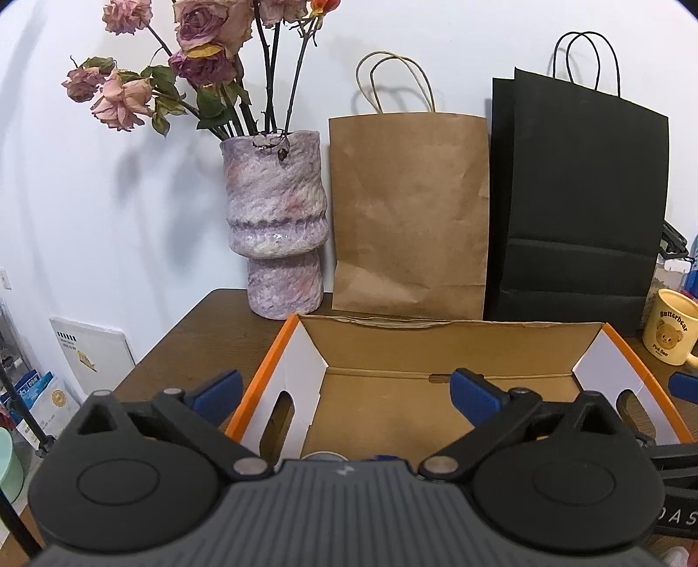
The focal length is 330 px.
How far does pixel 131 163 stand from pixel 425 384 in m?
0.616

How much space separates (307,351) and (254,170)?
8.01 inches

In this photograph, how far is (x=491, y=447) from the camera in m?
0.064

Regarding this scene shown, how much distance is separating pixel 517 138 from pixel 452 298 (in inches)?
8.50

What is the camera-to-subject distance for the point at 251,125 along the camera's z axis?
33.8cm

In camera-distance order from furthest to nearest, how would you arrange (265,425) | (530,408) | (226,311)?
(226,311)
(265,425)
(530,408)

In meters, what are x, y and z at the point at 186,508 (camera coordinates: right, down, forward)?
(-0.028, 0.038, 0.042)

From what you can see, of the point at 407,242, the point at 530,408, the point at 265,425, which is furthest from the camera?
the point at 407,242

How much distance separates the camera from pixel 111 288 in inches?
24.49

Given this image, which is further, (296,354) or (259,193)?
(259,193)

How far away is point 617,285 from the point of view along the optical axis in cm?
32.4

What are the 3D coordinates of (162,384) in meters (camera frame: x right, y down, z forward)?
(-0.206, 0.105, 0.310)

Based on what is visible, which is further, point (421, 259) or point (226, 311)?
point (226, 311)

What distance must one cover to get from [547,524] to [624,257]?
1.432 ft

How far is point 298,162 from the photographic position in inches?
13.73

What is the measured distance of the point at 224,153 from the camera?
34.6cm

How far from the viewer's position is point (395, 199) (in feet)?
1.282

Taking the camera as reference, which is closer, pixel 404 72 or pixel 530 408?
pixel 530 408

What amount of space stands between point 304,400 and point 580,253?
35.7cm

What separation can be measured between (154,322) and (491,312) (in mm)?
670

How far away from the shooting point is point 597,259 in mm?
320

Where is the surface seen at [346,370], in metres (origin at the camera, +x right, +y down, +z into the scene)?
(0.000, 0.082, 0.327)

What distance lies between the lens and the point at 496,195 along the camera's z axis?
1.198 feet
